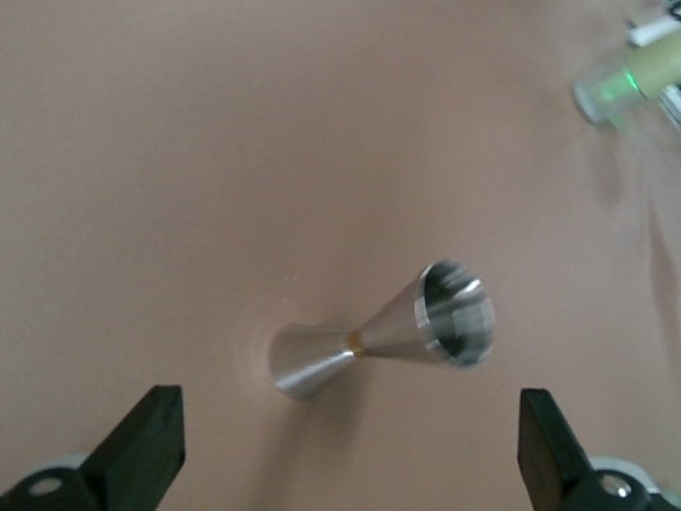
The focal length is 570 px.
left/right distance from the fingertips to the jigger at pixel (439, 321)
Right: 3.3 cm
